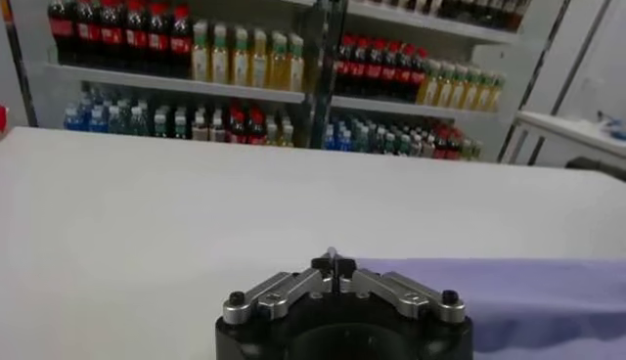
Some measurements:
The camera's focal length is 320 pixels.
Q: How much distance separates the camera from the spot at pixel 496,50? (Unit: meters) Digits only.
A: 1.6
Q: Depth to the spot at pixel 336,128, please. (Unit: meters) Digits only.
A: 1.5
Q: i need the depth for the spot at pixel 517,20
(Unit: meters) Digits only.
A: 1.4
